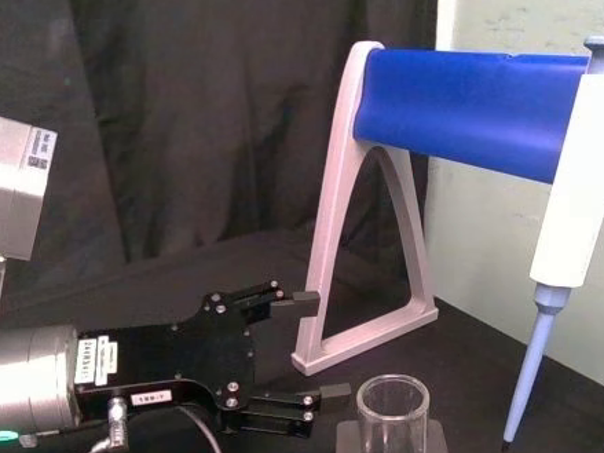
Of the point at 461,420 and the point at 451,248, the more remote from the camera is the point at 451,248.
The range from the camera to the point at 44,99 is 64.5 centimeters.
The point at 595,40 is at a depth of 23.6 centimeters.
